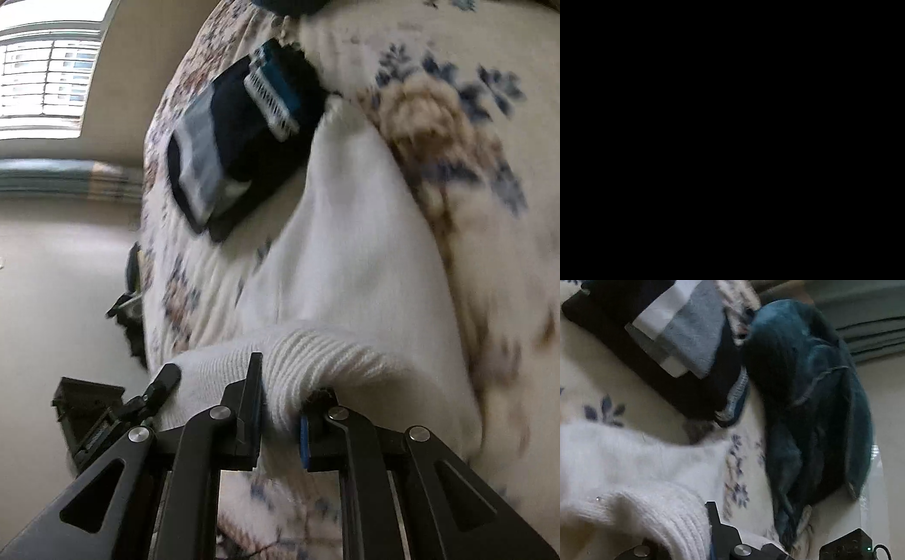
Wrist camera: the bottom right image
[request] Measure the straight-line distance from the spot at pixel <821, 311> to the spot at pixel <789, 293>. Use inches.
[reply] 9.7 inches
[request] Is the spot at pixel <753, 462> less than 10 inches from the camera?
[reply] No
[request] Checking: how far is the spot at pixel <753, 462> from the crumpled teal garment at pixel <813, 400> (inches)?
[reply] 10.0 inches
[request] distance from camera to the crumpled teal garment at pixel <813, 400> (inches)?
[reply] 23.1 inches
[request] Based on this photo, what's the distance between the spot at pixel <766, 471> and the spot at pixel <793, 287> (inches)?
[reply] 47.8 inches
